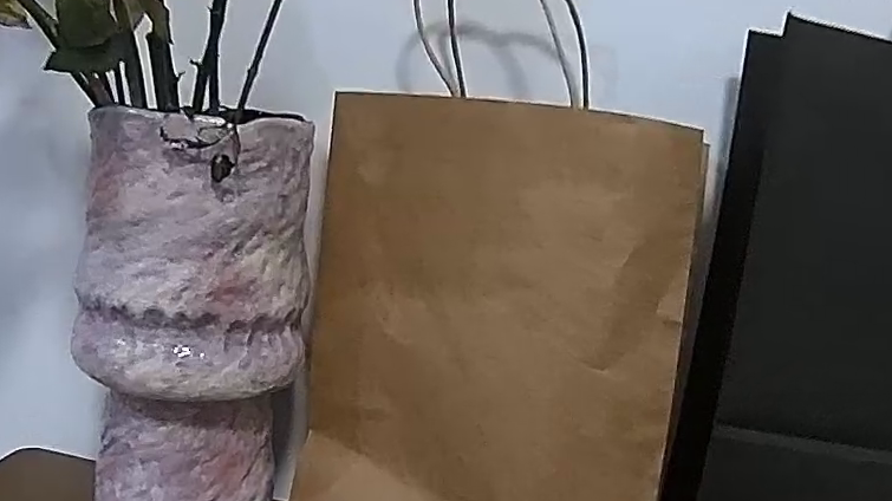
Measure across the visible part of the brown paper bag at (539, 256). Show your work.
True size ≈ 20.3 cm
Opposite edges: (322, 231), (687, 274)
Apparent size = √((687 − 322)² + (274 − 231)²) = 368 px
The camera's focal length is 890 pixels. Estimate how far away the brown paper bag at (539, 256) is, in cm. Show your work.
Distance = focal length × true size ÷ apparent size = 890 × 20.3 ÷ 368 = 49.1 cm
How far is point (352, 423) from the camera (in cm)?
50.2
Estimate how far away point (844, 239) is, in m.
0.387
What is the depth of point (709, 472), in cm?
41.6
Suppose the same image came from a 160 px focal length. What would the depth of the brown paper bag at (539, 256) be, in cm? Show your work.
Distance = focal length × true size ÷ apparent size = 160 × 20.3 ÷ 368 = 8.8 cm
